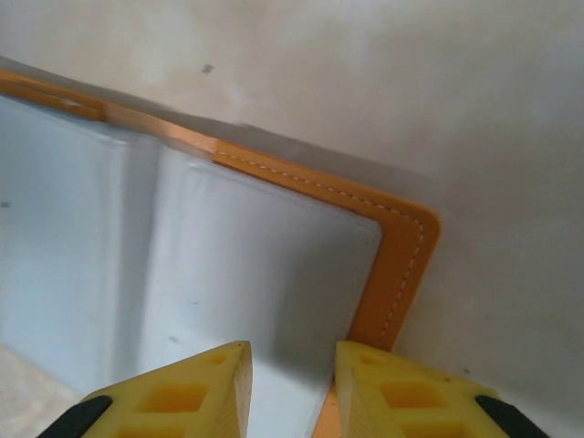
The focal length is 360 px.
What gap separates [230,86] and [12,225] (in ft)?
0.30

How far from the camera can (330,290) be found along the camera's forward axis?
0.299ft

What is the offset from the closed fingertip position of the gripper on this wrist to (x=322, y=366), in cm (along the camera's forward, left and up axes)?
(0.4, -0.8, -0.4)

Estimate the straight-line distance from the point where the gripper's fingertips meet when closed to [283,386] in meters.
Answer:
0.02

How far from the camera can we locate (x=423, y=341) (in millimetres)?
92

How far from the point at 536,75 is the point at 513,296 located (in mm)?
47

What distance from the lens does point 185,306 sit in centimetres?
10.8

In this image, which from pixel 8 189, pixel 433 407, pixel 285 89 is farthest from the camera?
pixel 8 189

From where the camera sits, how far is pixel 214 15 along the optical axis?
91mm

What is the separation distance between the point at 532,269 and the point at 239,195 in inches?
2.81

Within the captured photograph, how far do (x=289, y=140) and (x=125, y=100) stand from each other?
55 mm

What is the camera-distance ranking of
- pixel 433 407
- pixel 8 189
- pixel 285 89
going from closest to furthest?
pixel 433 407 < pixel 285 89 < pixel 8 189

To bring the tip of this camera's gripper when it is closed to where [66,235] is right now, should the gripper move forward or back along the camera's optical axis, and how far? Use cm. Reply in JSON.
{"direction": "forward", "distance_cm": 1.9}

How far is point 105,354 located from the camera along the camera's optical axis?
118mm

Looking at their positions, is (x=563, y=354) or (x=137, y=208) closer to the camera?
(x=563, y=354)

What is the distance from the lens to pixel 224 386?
2.68 inches

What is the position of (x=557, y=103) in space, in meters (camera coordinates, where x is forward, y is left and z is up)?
(0.070, -0.053, 0.024)

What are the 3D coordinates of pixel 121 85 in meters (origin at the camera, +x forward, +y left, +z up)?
(0.107, 0.051, 0.041)

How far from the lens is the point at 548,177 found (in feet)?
0.24

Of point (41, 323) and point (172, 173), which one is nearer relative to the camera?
point (172, 173)

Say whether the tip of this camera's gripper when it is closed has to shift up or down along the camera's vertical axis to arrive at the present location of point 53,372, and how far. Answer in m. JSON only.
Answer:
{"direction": "down", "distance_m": 0.020}

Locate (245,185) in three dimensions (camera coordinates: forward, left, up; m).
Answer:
(0.094, 0.012, 0.010)

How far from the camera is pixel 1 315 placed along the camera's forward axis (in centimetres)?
13.5

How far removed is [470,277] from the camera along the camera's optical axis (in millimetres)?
84

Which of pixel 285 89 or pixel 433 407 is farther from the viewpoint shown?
pixel 285 89

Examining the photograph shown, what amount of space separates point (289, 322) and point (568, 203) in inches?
2.75

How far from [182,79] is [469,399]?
0.10 meters
